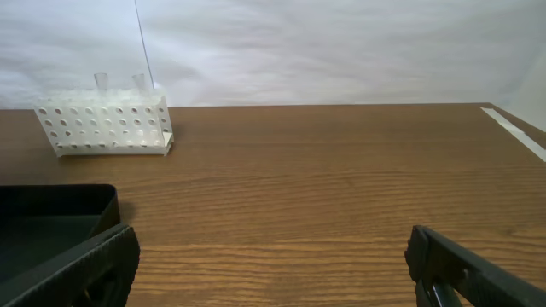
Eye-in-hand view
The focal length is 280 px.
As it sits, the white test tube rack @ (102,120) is 90 millimetres tall.
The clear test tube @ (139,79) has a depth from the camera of 569 millimetres.
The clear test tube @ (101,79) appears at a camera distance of 567 millimetres.
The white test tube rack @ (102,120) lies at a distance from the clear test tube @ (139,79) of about 183 millimetres.
